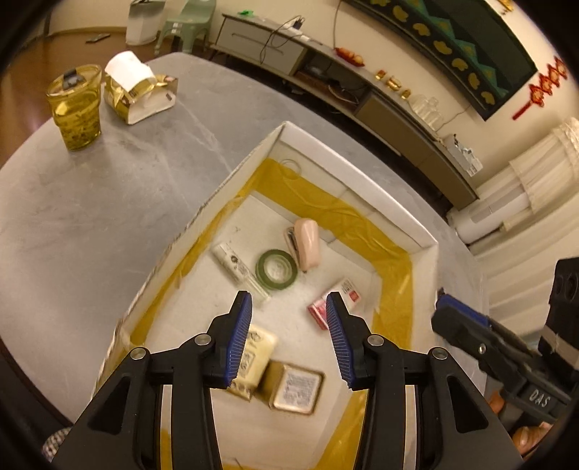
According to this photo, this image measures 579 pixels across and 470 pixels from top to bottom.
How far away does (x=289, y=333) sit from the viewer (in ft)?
0.762

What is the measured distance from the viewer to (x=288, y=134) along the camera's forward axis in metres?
0.196

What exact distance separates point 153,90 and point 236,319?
13.86 inches

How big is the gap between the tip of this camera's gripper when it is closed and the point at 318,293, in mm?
148

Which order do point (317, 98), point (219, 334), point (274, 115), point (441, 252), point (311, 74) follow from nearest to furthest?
point (219, 334), point (274, 115), point (441, 252), point (311, 74), point (317, 98)

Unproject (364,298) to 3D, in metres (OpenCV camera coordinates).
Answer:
(0.110, 0.082, 0.294)

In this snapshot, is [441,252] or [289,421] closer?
[289,421]

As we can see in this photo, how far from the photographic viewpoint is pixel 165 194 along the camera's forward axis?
9.46 inches

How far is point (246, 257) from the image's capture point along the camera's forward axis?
0.249 m

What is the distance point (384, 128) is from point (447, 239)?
103.9cm

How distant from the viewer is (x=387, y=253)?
27.3 centimetres

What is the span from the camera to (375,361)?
67mm

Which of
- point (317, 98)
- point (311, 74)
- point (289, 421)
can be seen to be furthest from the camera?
point (317, 98)

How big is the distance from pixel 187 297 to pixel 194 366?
0.160 m

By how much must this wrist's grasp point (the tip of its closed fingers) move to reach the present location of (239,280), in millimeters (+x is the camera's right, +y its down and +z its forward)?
(-50, 8, 100)

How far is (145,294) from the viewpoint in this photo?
9.4 centimetres

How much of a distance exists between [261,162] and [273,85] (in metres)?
1.558

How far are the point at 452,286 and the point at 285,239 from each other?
45.5 centimetres

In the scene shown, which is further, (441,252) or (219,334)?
(441,252)

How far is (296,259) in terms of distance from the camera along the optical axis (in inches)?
10.66

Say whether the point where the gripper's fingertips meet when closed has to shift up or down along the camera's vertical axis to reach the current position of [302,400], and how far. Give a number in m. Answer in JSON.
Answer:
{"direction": "down", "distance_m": 0.105}

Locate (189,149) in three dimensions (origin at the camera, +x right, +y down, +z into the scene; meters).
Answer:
(-0.140, -0.131, 0.282)

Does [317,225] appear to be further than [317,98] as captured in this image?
No

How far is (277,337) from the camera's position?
20.4 cm

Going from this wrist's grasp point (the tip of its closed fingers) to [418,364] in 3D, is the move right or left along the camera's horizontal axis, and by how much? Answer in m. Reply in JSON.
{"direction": "right", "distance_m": 0.051}

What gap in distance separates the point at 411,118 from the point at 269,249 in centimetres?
141.9

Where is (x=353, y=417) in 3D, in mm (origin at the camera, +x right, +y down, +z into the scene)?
(72, 192, 177)
